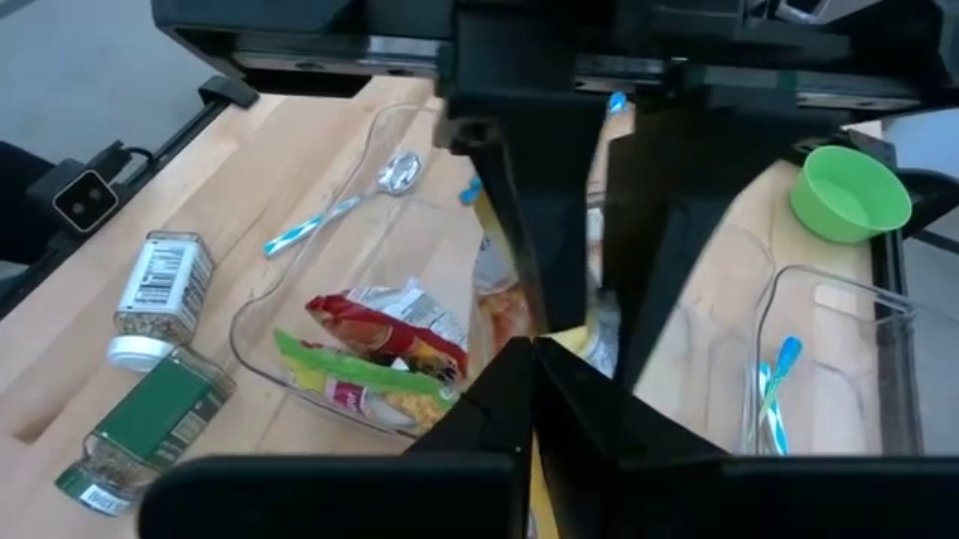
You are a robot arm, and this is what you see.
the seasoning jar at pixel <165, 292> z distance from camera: 363 millimetres
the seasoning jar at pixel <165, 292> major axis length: 86 millimetres
